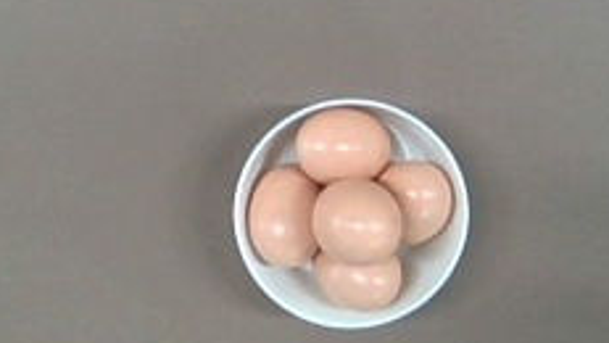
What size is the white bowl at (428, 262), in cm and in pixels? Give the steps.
Physical span ≈ 11.8 cm
Opposite edges: (268, 131), (431, 294)
Span in the image = sqrt((431 - 268)^2 + (294 - 131)^2) = 231 px
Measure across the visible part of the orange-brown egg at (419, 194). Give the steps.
Physical span ≈ 3.8 cm
Opposite edges: (406, 161), (435, 232)
Span in the image = sqrt((435 - 406)^2 + (232 - 161)^2) = 77 px
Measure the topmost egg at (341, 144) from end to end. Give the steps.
Physical span ≈ 4.7 cm
Opposite edges: (296, 149), (388, 139)
Span in the image = sqrt((388 - 296)^2 + (149 - 139)^2) = 93 px
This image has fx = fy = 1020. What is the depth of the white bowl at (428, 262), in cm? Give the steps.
Depth = focal length * physical span / span in the image = 1020 * 11.8 / 231 = 52.1 cm
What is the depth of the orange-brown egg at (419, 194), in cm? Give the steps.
Depth = focal length * physical span / span in the image = 1020 * 3.8 / 77 = 50.3 cm
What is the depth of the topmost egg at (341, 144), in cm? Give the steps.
Depth = focal length * physical span / span in the image = 1020 * 4.7 / 93 = 51.5 cm
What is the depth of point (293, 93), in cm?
56.0
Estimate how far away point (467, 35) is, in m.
0.555
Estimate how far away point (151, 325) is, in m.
0.572
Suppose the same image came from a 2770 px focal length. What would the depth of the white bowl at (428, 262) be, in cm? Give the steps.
Depth = focal length * physical span / span in the image = 2770 * 11.8 / 231 = 141.5 cm
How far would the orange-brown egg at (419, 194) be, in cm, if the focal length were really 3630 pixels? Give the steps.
Depth = focal length * physical span / span in the image = 3630 * 3.8 / 77 = 179.1 cm
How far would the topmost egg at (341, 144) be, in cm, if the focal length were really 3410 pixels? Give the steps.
Depth = focal length * physical span / span in the image = 3410 * 4.7 / 93 = 172.3 cm
